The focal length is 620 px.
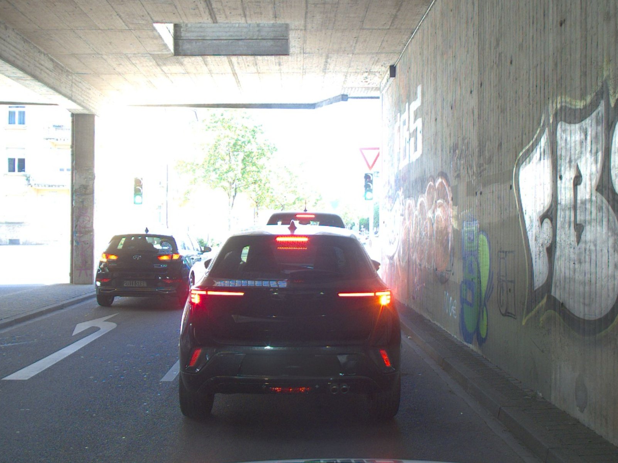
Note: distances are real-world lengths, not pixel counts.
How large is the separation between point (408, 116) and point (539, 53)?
646 cm

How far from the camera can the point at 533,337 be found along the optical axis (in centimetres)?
579

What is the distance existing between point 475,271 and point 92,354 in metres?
4.76

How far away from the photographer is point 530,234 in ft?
19.4

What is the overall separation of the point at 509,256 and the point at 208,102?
1228 cm

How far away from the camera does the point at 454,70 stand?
28.4 ft

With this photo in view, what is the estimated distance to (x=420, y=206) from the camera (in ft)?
36.1

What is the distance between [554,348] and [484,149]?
8.90 feet

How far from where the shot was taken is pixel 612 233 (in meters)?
4.36

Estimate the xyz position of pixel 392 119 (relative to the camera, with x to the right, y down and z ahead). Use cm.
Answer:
(191, -245, 1427)

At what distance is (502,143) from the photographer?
6689 millimetres

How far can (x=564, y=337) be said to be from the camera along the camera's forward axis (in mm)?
5111

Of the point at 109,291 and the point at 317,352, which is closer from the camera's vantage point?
the point at 317,352

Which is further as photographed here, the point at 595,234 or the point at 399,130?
the point at 399,130

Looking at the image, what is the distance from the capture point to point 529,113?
19.4ft

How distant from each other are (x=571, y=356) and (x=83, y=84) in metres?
12.7

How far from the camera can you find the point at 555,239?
5.31 meters

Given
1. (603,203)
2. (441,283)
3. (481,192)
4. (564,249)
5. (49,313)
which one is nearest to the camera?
(603,203)

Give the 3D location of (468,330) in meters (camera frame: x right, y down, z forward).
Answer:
(2.04, 1.21, 7.97)

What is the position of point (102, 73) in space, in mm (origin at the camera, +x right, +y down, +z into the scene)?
(-4567, -3331, 13877)

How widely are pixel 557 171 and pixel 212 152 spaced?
52.0 meters

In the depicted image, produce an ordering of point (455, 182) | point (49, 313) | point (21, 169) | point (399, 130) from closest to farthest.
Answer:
point (455, 182) < point (49, 313) < point (399, 130) < point (21, 169)

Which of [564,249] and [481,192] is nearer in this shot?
[564,249]
